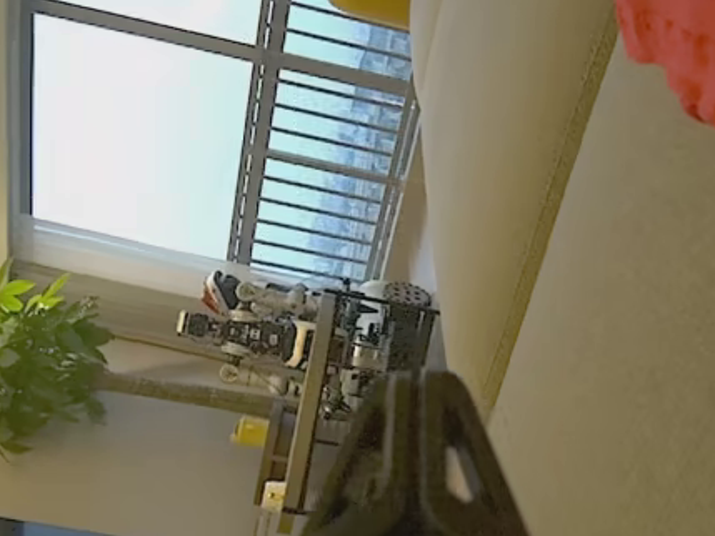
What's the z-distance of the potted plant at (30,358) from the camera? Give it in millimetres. ~3716 millimetres
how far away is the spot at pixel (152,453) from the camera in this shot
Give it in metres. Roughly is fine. ~3.75 metres
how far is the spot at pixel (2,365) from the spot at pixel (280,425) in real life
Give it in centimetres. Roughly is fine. ~126 centimetres
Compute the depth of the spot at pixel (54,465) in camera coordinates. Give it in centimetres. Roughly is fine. ~358 centimetres
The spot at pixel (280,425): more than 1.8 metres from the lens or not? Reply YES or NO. YES
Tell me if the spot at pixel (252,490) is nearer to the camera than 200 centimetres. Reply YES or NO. NO
